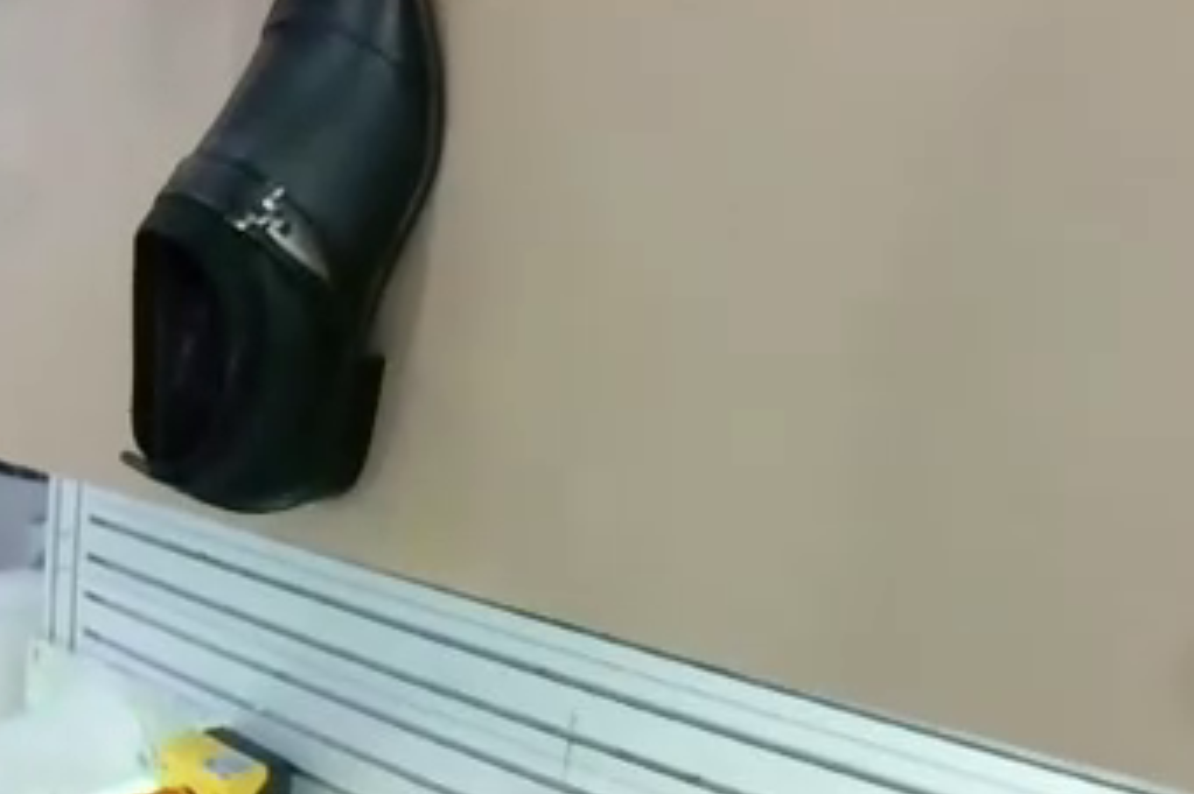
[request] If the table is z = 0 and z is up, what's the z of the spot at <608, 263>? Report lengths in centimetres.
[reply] 0.0
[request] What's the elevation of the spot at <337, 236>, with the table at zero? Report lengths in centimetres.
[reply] 4.9
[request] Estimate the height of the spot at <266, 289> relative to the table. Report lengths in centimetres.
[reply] 7.5
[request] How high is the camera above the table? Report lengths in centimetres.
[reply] 40.8
